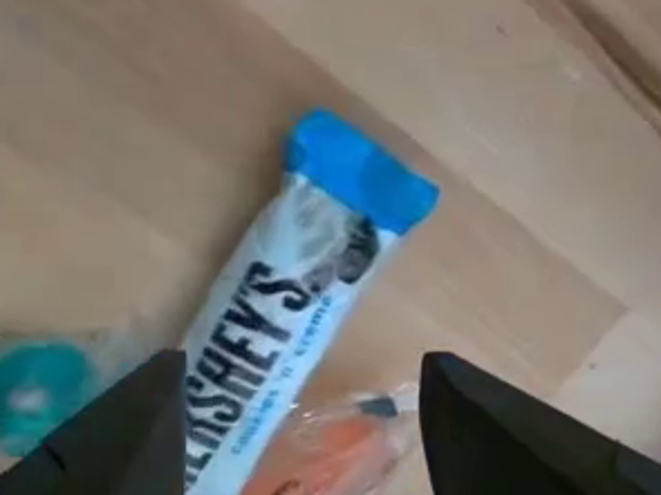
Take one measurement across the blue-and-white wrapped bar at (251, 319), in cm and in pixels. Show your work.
True size ≈ 2.7 cm
Endpoints: (209, 293), (319, 362)
Size in the image = √((319 - 209)² + (362 - 293)²) = 130 px
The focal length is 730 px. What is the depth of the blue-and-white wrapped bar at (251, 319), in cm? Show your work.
Depth = focal length × true size / size in the image = 730 × 2.7 / 130 = 15.2 cm
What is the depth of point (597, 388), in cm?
18.7
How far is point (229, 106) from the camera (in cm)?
13.9
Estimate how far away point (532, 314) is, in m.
0.174
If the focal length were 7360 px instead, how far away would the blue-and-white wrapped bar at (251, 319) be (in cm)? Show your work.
Depth = focal length × true size / size in the image = 7360 × 2.7 / 130 = 152.9 cm
